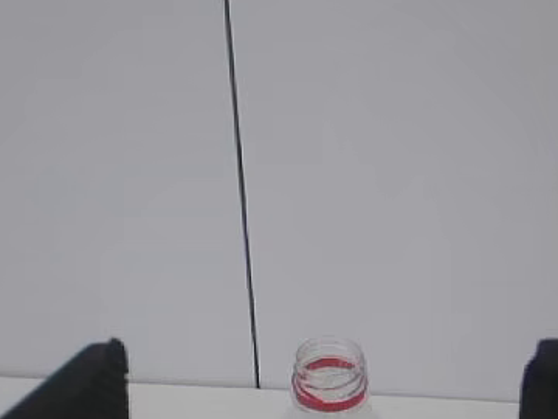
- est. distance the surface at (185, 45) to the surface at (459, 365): 32.0 cm
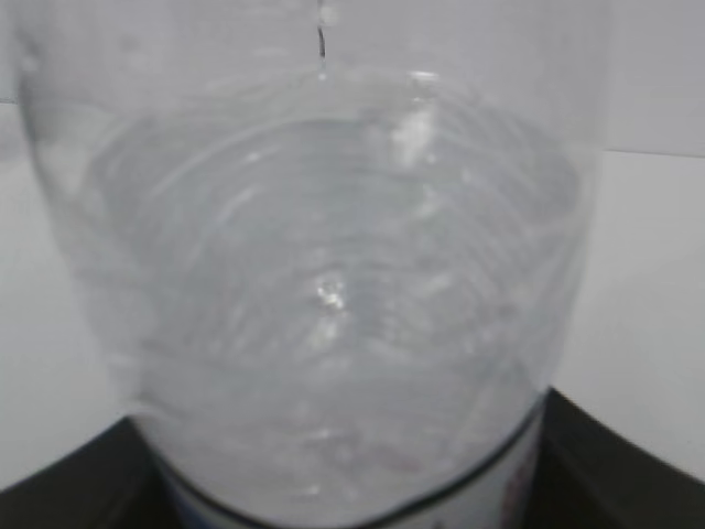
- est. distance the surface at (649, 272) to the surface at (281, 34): 30.7 cm
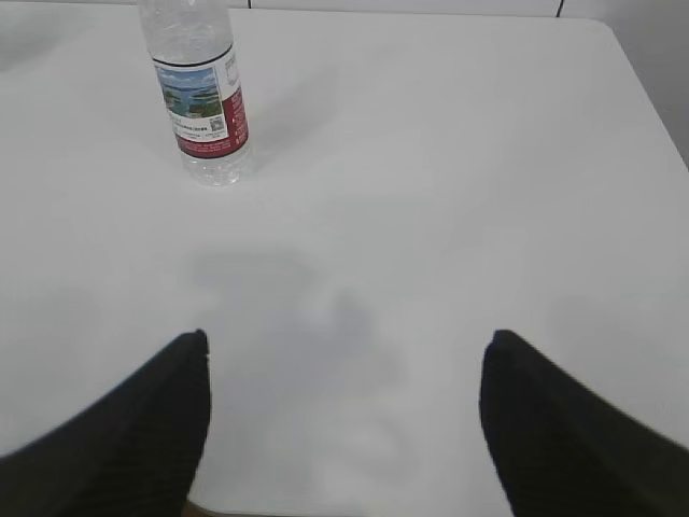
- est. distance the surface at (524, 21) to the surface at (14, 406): 67.7 cm
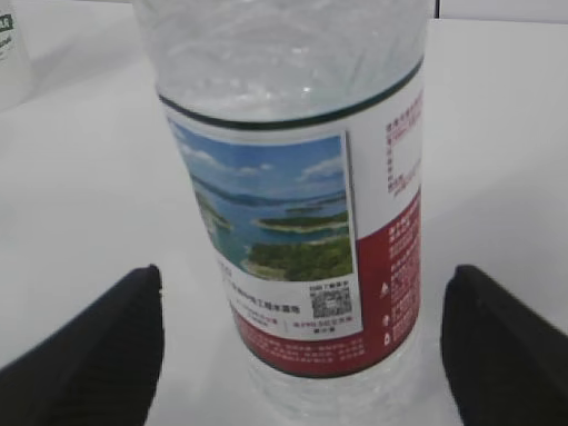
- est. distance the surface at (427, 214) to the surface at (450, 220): 1.2 cm
